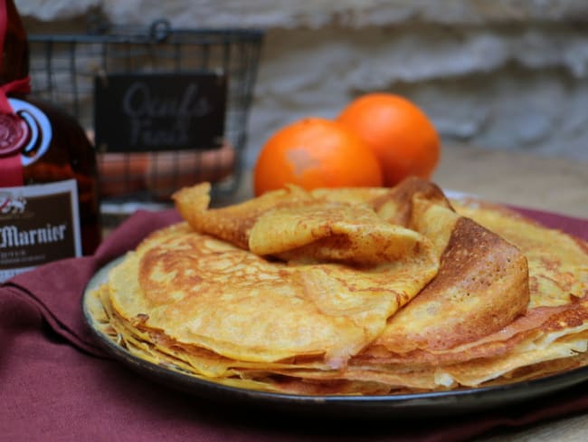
**Question:** what length is the orange at (315, 158)
**Answer:** 7.8 cm

**Question:** Tell me the distance between the orange at (315, 158) and the black wire basket at (155, 56).
**Answer:** 19.3 cm

**Question:** The black chalkboard sign at (159, 111) — how long is it?
**Answer:** 9.0 cm

**Question:** Do you know how wide the black wire basket at (155, 56) is?
**Answer:** 17.4 cm

